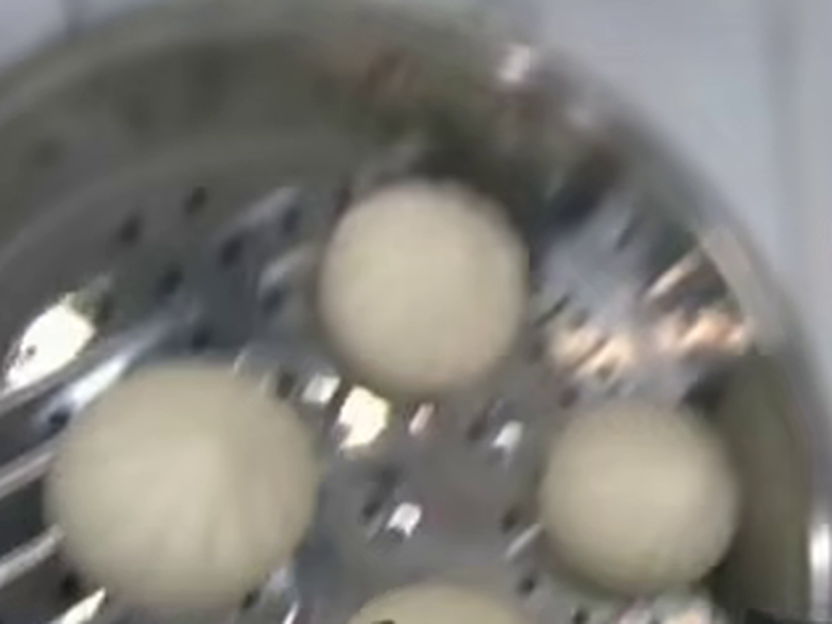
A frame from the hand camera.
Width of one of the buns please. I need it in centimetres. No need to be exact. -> Something like 7 cm.
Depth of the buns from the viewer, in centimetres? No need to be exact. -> The camera is 23 cm from the buns.
